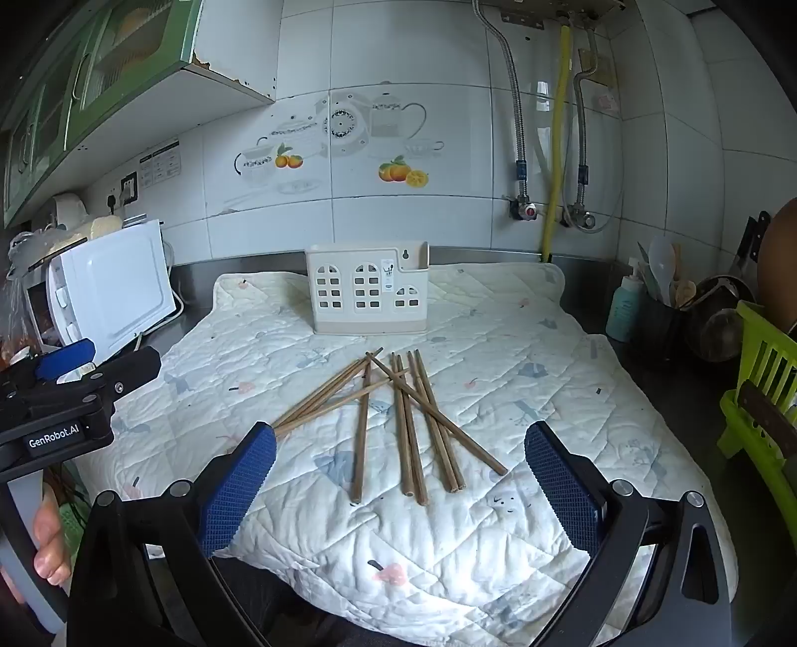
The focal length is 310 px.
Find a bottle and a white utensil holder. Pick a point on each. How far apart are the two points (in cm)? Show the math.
Bottle: pixel (626, 299), depth ≈ 44.6 cm
White utensil holder: pixel (369, 288), depth ≈ 47.0 cm
Difference in the image plane ≈ 46.5 cm
Depth difference = 47.0 - 44.6 = 2.4 cm
Straight-line distance = √(difference in the image plane² + depth difference²) = √(46.5² + 2.4²) = 46.6 cm
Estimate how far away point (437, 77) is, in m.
0.448
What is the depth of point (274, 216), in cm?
60.2
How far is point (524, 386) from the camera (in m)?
0.359
